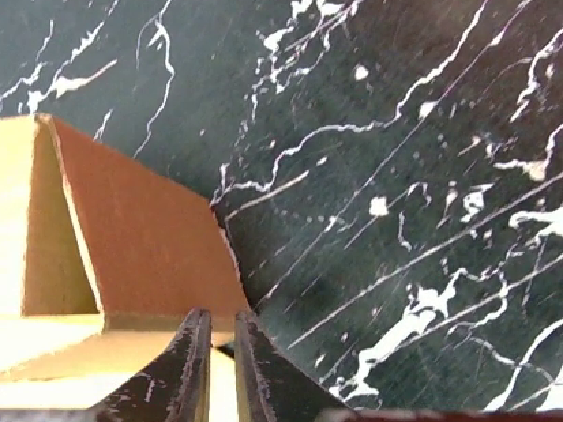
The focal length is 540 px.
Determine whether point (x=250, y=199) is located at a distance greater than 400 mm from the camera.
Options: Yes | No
No
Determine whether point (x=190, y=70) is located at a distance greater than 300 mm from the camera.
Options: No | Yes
No
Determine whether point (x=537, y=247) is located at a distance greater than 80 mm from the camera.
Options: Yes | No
Yes
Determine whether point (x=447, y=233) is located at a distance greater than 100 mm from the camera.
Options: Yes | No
Yes
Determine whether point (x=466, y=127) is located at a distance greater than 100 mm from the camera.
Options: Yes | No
Yes
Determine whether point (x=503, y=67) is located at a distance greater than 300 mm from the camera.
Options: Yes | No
No
